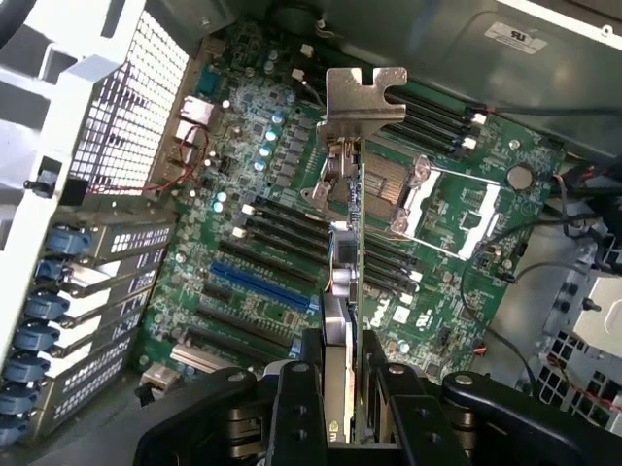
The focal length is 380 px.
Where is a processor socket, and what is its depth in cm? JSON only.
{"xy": [385, 183], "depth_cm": 31.9}
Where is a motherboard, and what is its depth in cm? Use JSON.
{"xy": [244, 175], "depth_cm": 32.6}
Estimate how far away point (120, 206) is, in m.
0.269
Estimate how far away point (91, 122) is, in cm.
19.9
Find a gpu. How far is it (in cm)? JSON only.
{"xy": [357, 252], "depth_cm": 14.9}
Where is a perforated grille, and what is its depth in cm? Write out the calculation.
Pixel: (131, 92)
Opposite edges: (101, 193), (158, 25)
Apparent span = √((158 - 101)² + (193 - 25)²) = 177 px
Real span ≈ 10.9 cm
Depth = focal length × real span / apparent span = 380 × 10.9 / 177 = 23.4 cm
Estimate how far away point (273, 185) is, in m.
0.325
